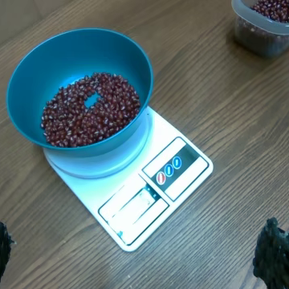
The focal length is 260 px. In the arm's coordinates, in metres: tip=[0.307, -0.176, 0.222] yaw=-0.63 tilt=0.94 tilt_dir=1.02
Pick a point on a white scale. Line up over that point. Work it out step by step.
White scale: at (120, 212)
Spot straight below the gripper: (154, 267)
Error right in the picture ≈ -0.037 m
Error up in the picture ≈ 0.058 m
Picture right, in the arm's axes = (cos(yaw), sin(yaw)) = (cos(-0.63), sin(-0.63)) = (0.808, -0.589)
Picture up, in the arm's axes = (-sin(yaw), cos(yaw)) = (0.589, 0.808)
Move = error right * picture right + error up * picture up = -0.037 * (0.808, -0.589) + 0.058 * (0.589, 0.808) = (0.004, 0.069) m
Goal = tip + move = (0.307, -0.176) + (0.004, 0.069) = (0.311, -0.107) m
Length of the move = sqrt(0.004^2 + 0.069^2) = 0.069 m
Lined up to begin with (within 0.02 m)? 0.069 >= 0.02, so no
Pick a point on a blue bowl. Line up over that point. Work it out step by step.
Blue bowl: at (32, 80)
Spot straight below the gripper: (154, 267)
Error right in the picture ≈ -0.148 m
Error up in the picture ≈ 0.209 m
Picture right, in the arm's axes = (cos(yaw), sin(yaw)) = (cos(-0.63), sin(-0.63)) = (0.808, -0.589)
Picture up, in the arm's axes = (-sin(yaw), cos(yaw)) = (0.589, 0.808)
Move = error right * picture right + error up * picture up = -0.148 * (0.808, -0.589) + 0.209 * (0.589, 0.808) = (0.004, 0.256) m
Goal = tip + move = (0.307, -0.176) + (0.004, 0.256) = (0.311, 0.080) m
Length of the move = sqrt(0.004^2 + 0.256^2) = 0.256 m
Lined up to begin with (within 0.02 m)? 0.256 >= 0.02, so no
